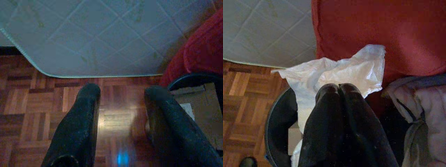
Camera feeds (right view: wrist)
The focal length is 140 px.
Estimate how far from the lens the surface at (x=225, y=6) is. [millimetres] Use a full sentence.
The range from the camera to the surface at (x=225, y=6) is 392 millimetres.

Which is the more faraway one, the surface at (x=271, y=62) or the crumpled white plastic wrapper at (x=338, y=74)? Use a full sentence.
Of the two, the surface at (x=271, y=62) and the crumpled white plastic wrapper at (x=338, y=74), the farther is the surface at (x=271, y=62).

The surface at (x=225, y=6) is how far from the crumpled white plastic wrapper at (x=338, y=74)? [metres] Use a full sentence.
Measured point to point, the crumpled white plastic wrapper at (x=338, y=74) and the surface at (x=225, y=6) are 0.46 metres apart.

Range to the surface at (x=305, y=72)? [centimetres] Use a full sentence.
From where the picture was taken, the surface at (x=305, y=72) is about 13 centimetres away.

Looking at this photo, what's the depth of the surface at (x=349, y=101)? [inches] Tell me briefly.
The depth of the surface at (x=349, y=101) is 3 inches.

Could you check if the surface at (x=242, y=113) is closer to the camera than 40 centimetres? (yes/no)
no

